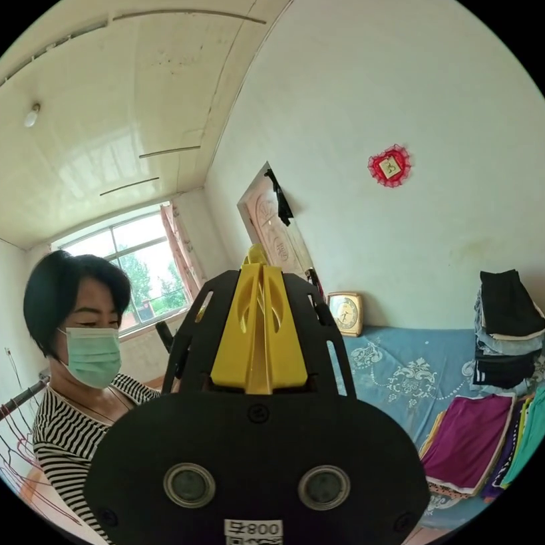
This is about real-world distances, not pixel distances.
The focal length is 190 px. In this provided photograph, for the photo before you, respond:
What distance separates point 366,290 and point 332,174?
106.6 cm

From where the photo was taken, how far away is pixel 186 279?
3.701m

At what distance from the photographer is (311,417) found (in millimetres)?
45

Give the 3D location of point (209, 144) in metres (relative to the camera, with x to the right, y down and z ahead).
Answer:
(-1.067, -2.262, 2.696)

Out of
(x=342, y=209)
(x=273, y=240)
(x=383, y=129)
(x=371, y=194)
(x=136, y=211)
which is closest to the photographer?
(x=383, y=129)

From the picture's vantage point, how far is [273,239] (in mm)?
2675

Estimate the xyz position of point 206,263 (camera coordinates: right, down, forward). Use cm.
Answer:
(-144.7, -19.1, 392.5)

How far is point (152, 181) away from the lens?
291.6cm

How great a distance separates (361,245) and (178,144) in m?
3.011

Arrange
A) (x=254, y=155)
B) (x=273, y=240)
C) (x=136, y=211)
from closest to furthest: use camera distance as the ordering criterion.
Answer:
(x=254, y=155), (x=273, y=240), (x=136, y=211)

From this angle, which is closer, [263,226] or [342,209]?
[342,209]

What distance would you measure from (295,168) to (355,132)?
0.751 metres

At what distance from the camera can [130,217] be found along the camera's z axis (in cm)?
346.4

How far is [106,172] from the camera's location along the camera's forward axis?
6.406 ft

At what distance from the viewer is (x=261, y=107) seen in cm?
167.8

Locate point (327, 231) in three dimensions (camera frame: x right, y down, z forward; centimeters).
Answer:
(53.5, -39.2, 175.2)

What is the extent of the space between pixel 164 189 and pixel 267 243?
9.047 ft

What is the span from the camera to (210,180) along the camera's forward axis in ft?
11.673

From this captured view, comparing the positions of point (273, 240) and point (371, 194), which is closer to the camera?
point (371, 194)

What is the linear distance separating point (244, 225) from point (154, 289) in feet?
7.949

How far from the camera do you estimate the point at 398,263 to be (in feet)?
4.083

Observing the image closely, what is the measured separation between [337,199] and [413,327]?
1.268 meters

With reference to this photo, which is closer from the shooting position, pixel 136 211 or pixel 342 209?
pixel 342 209
